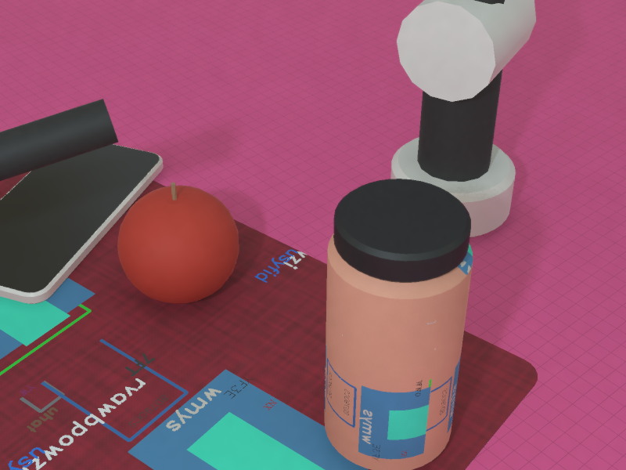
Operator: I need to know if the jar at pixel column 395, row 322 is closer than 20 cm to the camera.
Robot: nope
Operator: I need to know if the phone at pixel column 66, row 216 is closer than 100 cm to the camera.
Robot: yep
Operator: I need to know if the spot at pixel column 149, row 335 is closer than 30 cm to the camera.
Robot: nope
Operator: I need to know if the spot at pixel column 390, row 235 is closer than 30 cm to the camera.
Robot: nope
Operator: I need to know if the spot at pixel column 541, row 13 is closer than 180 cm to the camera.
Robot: yep
